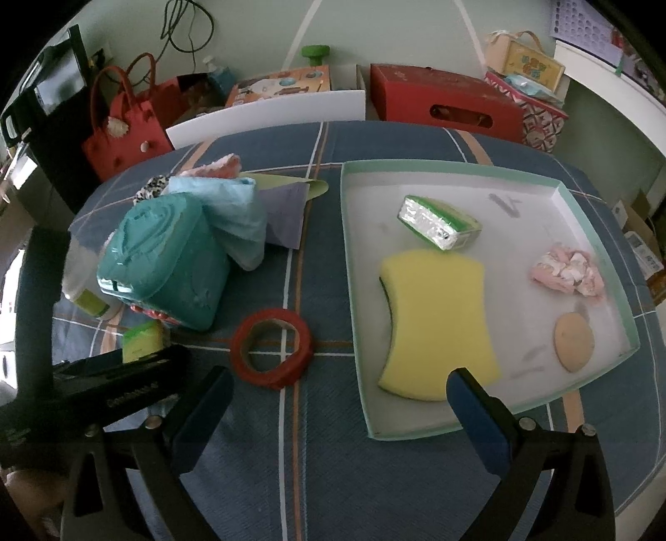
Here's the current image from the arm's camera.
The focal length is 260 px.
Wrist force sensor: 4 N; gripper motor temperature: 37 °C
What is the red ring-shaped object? It looks like a roll of red tape.
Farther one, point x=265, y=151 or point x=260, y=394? Point x=265, y=151 is farther.
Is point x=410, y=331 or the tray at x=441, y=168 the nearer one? Point x=410, y=331 is closest.
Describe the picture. A robot gripper hovers over a table with a dark blue striped cloth, holding a white tray with a yellow sponge and other small items, a teal container and a roll of red tape, with boxes and a red bag behind.
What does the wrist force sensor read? 4 N
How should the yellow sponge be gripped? Pinch it gently across its narrow middle, since it is likely soft and will squash.
